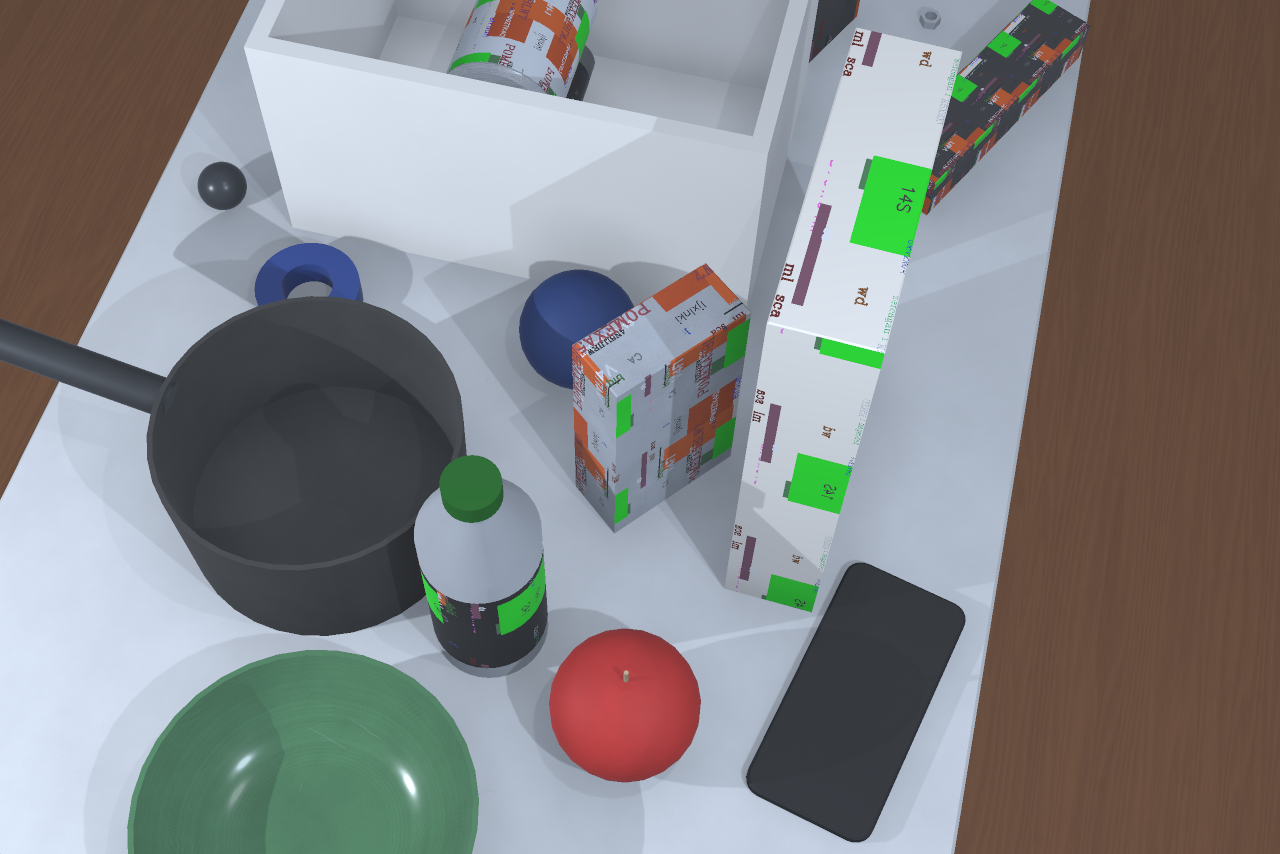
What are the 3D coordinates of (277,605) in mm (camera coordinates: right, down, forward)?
(-197, 97, 904)

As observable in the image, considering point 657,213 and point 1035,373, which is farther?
point 1035,373

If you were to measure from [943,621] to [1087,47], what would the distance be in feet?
4.645

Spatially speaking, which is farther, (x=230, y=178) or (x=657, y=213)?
(x=230, y=178)

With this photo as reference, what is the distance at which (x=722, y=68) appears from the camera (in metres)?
1.132

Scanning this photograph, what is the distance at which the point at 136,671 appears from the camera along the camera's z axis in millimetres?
928

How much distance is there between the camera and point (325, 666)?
2.926 ft

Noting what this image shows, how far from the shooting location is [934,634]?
94.0 centimetres

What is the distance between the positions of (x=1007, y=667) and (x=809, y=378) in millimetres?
1074

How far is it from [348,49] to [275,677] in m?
0.423

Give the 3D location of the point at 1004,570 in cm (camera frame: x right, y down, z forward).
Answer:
(39.2, 15.5, 178.9)

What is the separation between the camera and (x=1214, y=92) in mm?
2125

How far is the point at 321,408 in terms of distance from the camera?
1.008 metres

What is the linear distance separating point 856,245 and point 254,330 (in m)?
0.380

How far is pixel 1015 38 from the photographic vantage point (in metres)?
1.127

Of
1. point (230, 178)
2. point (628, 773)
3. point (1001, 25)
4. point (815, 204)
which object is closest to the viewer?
point (815, 204)

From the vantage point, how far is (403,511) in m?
0.975
